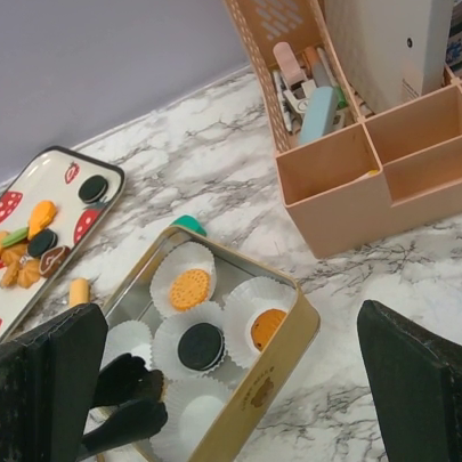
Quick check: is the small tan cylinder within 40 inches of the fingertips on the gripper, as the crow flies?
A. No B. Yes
B

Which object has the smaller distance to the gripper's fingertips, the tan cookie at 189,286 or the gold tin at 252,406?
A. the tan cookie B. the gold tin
B

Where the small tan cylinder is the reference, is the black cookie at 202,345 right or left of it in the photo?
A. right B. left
A

